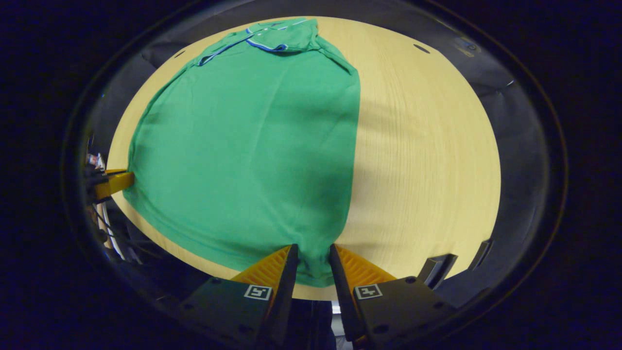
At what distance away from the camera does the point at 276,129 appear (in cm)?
14.6

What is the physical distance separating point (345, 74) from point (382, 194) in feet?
0.563

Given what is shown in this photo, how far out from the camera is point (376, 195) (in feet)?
0.459

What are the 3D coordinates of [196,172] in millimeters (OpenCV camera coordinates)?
(-134, -9, 143)

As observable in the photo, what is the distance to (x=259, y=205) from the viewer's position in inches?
5.53

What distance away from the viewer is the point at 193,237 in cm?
13.8

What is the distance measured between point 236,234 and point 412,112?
26.0 centimetres

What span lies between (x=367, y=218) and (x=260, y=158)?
0.123 metres

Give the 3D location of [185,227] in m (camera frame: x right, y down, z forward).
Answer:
(-0.160, 0.069, 0.139)

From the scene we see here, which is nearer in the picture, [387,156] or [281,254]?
[281,254]

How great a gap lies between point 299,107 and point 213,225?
0.565 feet

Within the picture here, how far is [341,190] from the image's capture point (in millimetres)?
141

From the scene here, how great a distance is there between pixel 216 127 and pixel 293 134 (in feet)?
0.309

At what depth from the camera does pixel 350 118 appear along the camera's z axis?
14.7 cm

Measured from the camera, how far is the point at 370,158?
5.63 inches

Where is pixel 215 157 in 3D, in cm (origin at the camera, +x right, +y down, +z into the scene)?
(-10.4, -2.7, 14.4)

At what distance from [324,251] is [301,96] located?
7.24 inches

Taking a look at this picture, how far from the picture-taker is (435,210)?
0.447ft

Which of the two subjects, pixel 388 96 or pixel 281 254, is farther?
pixel 388 96

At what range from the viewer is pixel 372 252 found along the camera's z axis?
0.444 feet
